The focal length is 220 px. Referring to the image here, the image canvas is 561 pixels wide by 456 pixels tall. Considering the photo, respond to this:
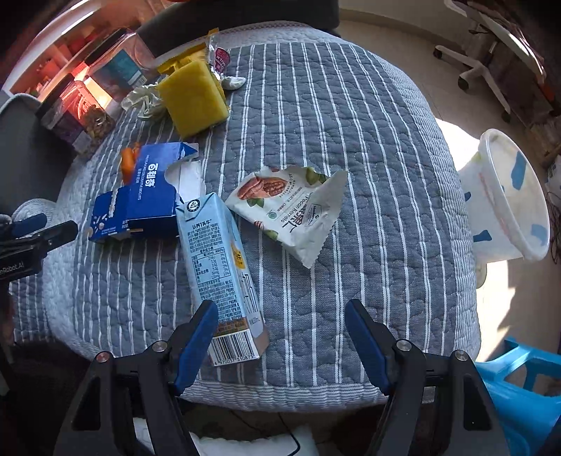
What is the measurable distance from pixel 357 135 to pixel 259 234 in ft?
0.50

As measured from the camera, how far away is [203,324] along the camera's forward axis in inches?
3.63

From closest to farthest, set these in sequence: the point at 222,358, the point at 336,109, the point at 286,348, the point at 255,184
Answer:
the point at 222,358 → the point at 286,348 → the point at 255,184 → the point at 336,109

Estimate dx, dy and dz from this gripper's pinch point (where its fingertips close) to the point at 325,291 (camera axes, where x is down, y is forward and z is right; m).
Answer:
(0.001, 0.044, 0.035)

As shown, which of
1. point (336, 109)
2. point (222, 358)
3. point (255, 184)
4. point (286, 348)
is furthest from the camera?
point (336, 109)

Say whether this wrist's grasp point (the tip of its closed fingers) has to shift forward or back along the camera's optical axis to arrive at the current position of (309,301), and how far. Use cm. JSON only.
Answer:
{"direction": "forward", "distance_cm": 4.4}

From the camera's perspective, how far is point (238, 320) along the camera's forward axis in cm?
12.6

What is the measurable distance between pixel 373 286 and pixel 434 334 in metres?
0.08

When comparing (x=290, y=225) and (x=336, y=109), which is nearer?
(x=290, y=225)

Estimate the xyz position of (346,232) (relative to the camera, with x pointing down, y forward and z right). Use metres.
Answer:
(-0.012, 0.183, 0.056)

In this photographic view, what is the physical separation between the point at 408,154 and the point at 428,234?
91mm

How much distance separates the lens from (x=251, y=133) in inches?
8.58

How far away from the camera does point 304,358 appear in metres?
0.16

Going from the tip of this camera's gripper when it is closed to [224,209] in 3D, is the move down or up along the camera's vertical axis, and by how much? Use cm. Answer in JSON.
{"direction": "up", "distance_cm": 6.4}

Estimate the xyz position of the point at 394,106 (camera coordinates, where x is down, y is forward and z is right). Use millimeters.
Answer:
(-180, 209, 146)

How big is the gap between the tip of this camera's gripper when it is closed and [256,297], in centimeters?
4.4

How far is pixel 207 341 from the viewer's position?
0.09 metres

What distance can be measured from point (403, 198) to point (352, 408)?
21.3 cm

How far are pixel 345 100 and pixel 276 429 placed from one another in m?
0.62

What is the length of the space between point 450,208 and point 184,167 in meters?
0.28

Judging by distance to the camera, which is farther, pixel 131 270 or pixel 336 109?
pixel 336 109

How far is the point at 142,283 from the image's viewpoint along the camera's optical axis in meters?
0.19

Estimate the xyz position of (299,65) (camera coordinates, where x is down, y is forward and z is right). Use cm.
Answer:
(-27.0, 24.0, 2.6)

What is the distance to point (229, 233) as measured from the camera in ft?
0.49

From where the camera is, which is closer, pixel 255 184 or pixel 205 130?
pixel 255 184

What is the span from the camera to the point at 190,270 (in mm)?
135

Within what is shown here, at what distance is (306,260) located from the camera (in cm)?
16.9
